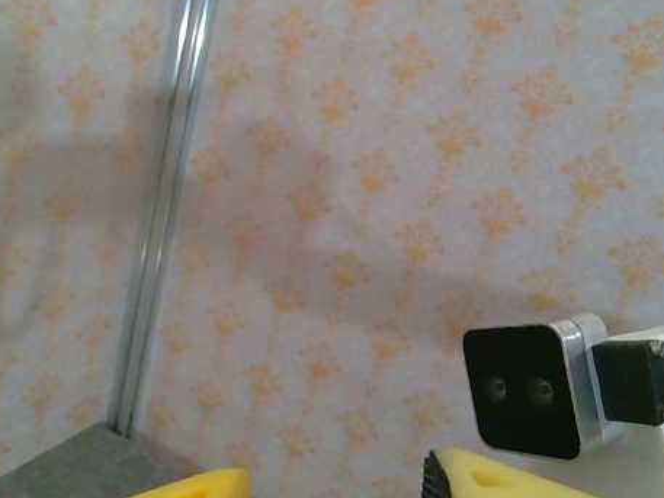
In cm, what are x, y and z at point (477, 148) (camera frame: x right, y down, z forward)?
(15.1, -10.4, 59.8)

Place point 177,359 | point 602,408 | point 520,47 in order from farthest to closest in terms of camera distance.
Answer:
point 177,359
point 520,47
point 602,408

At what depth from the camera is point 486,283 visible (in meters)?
0.616

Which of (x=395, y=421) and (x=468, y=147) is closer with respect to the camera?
(x=468, y=147)

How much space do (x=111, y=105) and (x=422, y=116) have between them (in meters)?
0.344

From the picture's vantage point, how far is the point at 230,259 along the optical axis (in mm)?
741

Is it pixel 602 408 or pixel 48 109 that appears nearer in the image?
pixel 602 408

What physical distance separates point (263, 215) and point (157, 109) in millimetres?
184

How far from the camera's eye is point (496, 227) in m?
0.603

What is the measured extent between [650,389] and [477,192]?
46.5cm

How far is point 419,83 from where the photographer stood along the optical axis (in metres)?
0.611

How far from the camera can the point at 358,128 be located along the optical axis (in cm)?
64.6

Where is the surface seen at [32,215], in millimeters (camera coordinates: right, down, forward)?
(-314, -35, 598)

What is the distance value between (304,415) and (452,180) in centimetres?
35.5

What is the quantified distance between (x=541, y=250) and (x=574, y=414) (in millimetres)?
453

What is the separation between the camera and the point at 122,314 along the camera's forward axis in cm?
78.6

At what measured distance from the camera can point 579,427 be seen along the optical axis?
0.162 m

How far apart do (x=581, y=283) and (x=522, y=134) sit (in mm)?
163

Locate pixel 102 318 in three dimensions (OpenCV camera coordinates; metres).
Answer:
(-0.304, 0.092, 0.751)

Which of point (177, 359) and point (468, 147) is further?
point (177, 359)

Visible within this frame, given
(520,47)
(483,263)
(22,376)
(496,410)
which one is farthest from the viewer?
(22,376)

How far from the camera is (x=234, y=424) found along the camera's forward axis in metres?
0.783

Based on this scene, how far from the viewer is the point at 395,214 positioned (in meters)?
0.644
